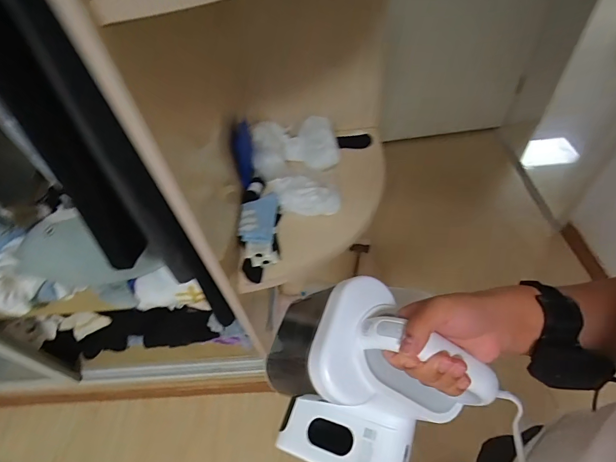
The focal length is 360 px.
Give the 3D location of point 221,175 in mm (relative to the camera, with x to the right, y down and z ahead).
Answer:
(-251, -160, 1031)

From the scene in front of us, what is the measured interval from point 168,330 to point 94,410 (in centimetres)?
51.7

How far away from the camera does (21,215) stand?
3.624 feet

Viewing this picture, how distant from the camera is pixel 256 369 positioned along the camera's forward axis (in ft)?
4.390

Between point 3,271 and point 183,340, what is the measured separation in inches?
25.33

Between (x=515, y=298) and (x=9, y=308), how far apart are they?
3.882ft

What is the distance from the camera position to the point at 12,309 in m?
0.947

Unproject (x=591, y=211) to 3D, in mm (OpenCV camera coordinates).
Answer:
(1298, -88, 1680)

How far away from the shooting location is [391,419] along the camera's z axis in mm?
451

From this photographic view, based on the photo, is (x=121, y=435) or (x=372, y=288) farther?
(x=121, y=435)

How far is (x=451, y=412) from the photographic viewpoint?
40.1 cm

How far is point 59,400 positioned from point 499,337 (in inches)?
69.00

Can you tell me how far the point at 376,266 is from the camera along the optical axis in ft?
6.808

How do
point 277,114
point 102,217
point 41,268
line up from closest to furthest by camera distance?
point 102,217 → point 41,268 → point 277,114

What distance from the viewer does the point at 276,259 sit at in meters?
0.852

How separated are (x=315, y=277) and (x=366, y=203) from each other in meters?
0.688

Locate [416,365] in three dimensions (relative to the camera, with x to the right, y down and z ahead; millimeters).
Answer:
(103, 129, 345)

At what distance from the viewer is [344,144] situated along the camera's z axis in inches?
44.24

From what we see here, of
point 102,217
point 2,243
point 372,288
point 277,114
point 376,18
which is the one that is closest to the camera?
point 372,288

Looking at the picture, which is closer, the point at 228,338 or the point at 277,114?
the point at 228,338

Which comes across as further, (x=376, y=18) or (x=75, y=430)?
(x=75, y=430)

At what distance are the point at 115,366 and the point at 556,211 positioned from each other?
2.006 metres

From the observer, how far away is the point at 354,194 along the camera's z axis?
104.6 centimetres
